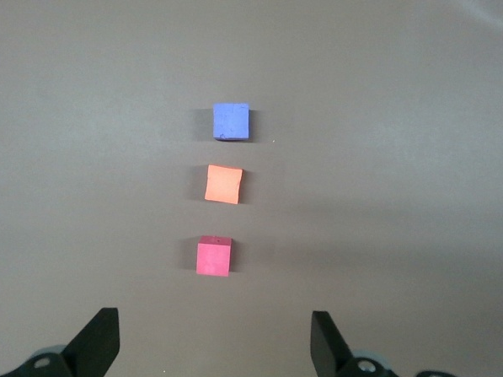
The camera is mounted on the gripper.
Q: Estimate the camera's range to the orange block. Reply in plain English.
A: The scene depth at the orange block is 23.2 inches.
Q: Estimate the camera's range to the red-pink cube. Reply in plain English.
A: The scene depth at the red-pink cube is 23.6 inches.
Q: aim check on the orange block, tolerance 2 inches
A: no
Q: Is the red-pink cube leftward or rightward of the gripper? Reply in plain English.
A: To center on the red-pink cube, the arm must translate left.
